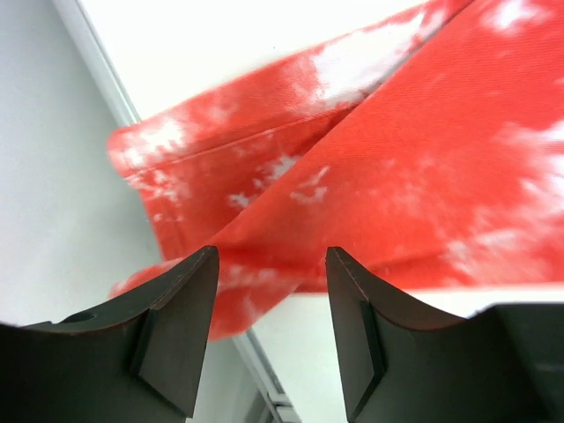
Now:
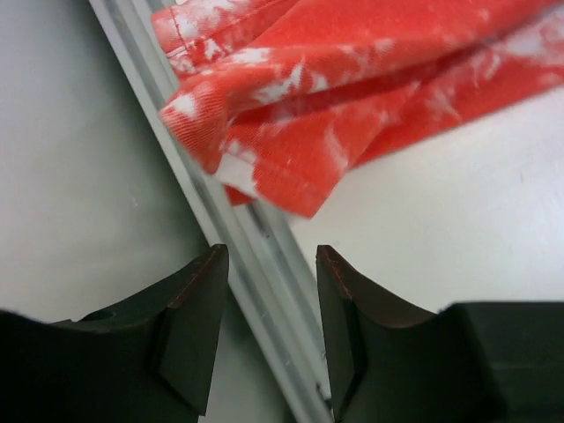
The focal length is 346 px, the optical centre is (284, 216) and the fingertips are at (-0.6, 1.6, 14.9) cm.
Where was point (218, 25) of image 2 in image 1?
[163, 162]
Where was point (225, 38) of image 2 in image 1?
[170, 172]
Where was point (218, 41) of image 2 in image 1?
[165, 173]
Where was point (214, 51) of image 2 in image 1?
[162, 179]
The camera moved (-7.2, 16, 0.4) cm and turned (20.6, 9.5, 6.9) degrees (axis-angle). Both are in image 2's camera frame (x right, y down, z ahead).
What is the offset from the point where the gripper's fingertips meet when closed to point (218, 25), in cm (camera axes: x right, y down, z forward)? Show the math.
In image 1: (163, 162)
Lens distortion: small
With the camera's turn undone = (163, 162) rotated by (-20.6, -9.5, -6.9) degrees = (92, 309)
Parallax in y = 309 - 25 = 284 px
Pixels from centre = 309 - 216 = 93 px
Depth = (focal length * move down - pixels from centre * move ahead) / parallax = (346 * 16 - 93 * 0.4) / 284 = (5536 - 37.2) / 284 = 5498.8 / 284 = 19.4 cm
Right of the camera: about -3.7 cm
Down from the camera: about -10.9 cm
From the fingertips = (right, down, depth) - fingertips = (-3.7, -10.9, 19.4) - (-0.6, 1.6, 14.9) = (-3.1, -12.5, 4.5) cm
Between the fingers? no
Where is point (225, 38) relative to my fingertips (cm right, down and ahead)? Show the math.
In image 1: (170, 172)
Lens distortion: small
With the camera's turn undone = (170, 172) rotated by (-20.6, -9.5, -6.9) degrees = (100, 319)
Parallax in y = 319 - 38 = 281 px
Pixels from centre = 319 - 216 = 103 px
Depth = (focal length * move down - pixels from centre * move ahead) / parallax = (346 * 16 - 103 * 0.4) / 281 = (5536 - 41.2) / 281 = 5494.8 / 281 = 19.6 cm
Right of the camera = (x - centre x) * depth / focal length = (225 - 284) * 19.6 / 346 = -3.3 cm
Down from the camera = (y - centre y) * depth / focal length = (38 - 216) * 19.6 / 346 = -10.1 cm
From the fingertips = (right, down, depth) - fingertips = (-3.3, -10.1, 19.6) - (-0.6, 1.6, 14.9) = (-2.7, -11.7, 4.7) cm
Between the fingers? no
